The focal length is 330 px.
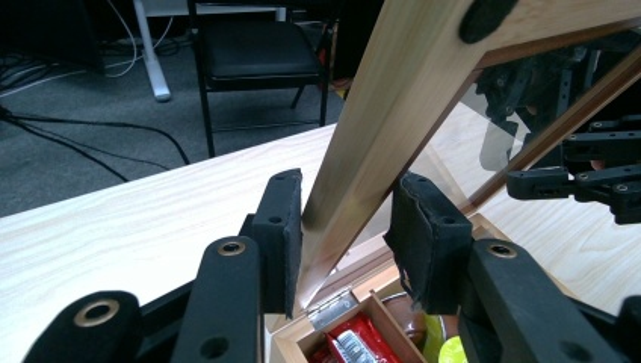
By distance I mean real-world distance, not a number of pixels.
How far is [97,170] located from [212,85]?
0.571 metres

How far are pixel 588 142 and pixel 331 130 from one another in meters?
0.325

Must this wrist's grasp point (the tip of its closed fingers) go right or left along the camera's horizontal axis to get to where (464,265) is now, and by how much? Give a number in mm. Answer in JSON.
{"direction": "right", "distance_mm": 24}

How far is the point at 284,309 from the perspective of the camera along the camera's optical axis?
0.082 meters

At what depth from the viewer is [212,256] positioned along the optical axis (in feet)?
0.219

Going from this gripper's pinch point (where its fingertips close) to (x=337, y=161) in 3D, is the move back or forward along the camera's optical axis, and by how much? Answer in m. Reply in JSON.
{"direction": "back", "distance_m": 0.028}

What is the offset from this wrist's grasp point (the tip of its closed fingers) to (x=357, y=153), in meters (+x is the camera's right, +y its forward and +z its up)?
(-0.001, -0.036, 0.014)

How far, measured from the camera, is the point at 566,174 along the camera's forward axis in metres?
0.227

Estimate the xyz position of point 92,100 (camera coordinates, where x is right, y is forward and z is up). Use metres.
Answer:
(-1.040, 1.487, 0.371)

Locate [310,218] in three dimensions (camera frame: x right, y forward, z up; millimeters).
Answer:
(-3, 110, -12)

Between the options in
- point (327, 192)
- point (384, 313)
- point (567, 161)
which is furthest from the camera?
point (567, 161)

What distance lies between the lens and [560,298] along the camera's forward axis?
0.056 m

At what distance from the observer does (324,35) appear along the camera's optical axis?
44.30 inches

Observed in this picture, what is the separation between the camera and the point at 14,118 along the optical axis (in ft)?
4.350

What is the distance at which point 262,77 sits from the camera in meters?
1.063

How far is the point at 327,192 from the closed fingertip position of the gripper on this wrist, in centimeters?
2.1

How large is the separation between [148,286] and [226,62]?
892 millimetres

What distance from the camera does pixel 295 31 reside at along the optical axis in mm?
1287

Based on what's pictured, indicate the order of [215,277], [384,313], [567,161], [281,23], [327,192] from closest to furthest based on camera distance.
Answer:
[215,277] < [327,192] < [384,313] < [567,161] < [281,23]

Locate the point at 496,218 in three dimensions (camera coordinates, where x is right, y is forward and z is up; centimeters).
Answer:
(22.8, 42.2, -4.8)

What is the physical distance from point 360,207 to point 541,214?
17.61 inches

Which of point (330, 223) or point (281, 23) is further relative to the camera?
point (281, 23)

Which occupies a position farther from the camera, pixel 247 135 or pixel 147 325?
pixel 247 135

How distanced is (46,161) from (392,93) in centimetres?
153.4

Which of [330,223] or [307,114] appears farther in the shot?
[307,114]

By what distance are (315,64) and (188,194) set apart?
85.1 centimetres

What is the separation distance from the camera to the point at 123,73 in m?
1.661
